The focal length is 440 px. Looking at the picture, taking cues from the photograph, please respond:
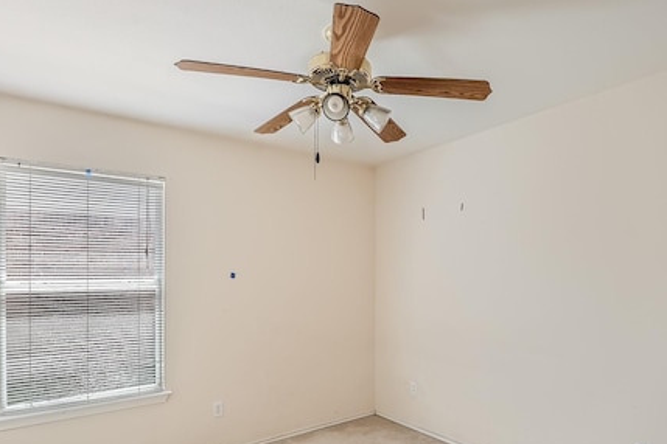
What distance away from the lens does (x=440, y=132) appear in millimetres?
3256

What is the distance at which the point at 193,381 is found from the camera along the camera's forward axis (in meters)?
3.20

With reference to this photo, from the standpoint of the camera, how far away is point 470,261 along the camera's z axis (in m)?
3.24

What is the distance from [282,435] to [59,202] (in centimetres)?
233

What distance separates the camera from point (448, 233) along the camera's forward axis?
3449 mm

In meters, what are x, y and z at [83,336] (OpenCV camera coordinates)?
(-1.54, 0.73, 2.86)

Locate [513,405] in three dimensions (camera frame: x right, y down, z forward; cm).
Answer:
(125, 127, 280)

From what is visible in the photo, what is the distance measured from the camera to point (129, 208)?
3100 millimetres

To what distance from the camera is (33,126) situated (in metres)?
2.86

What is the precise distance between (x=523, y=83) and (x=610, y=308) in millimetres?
1373

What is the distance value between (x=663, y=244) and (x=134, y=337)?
3263 millimetres

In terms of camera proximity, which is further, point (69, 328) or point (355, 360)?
point (355, 360)

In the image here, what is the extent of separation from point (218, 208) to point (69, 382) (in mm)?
1466

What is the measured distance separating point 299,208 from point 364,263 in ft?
2.75

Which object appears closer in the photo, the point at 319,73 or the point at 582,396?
the point at 319,73

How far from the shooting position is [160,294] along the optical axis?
3.15 meters

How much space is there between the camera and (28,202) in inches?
110

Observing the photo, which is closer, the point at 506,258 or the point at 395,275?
the point at 506,258

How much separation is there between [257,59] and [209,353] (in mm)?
2116

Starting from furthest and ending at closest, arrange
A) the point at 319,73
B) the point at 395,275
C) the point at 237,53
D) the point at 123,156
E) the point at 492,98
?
the point at 395,275, the point at 123,156, the point at 492,98, the point at 237,53, the point at 319,73

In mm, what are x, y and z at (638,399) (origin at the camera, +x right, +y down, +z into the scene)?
(1674, 976, 2154)

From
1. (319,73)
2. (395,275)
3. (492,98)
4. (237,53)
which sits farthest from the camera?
(395,275)

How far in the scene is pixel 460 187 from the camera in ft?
11.0
